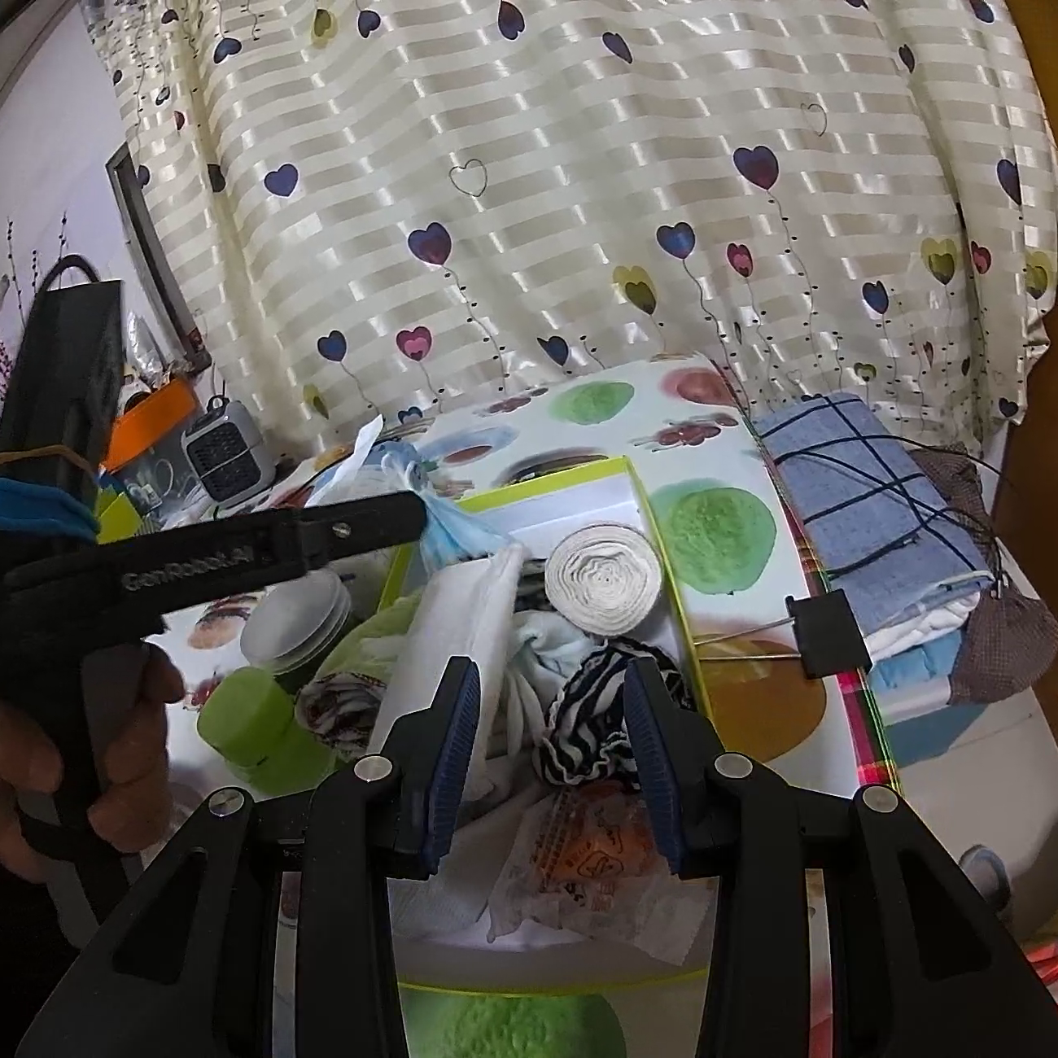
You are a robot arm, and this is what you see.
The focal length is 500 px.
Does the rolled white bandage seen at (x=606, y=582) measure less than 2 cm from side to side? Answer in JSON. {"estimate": false}
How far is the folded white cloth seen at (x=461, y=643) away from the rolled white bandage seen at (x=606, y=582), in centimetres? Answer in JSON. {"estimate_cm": 5.9}
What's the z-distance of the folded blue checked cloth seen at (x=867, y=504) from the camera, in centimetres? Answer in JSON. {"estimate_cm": 49.4}
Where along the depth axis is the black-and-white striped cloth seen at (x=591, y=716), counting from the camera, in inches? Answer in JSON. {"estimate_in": 6.4}
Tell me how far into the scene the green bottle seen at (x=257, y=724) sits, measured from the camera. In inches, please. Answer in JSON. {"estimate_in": 7.2}
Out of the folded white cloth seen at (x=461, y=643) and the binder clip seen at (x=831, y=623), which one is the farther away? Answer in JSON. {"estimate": "binder clip"}
